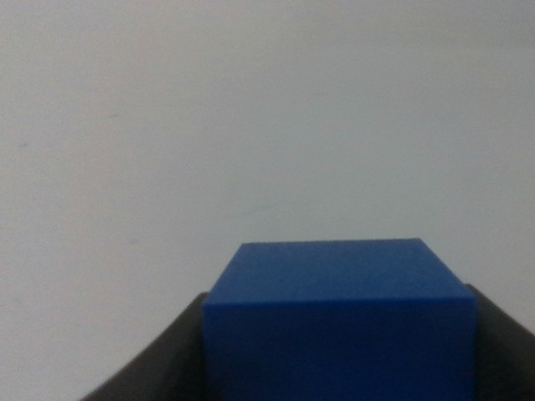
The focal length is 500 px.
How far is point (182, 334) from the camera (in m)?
0.10
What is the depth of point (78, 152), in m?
0.28
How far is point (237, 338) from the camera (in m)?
0.10
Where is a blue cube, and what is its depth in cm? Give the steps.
Location: (341, 316)
Endpoints: (204, 320), (475, 320)
Size in pixels = 475 − 204 = 271 px
Physical size ≈ 5.3 cm
Distance = focal length × physical size ÷ size in pixels = 500 × 5.3 ÷ 271 = 9.8 cm
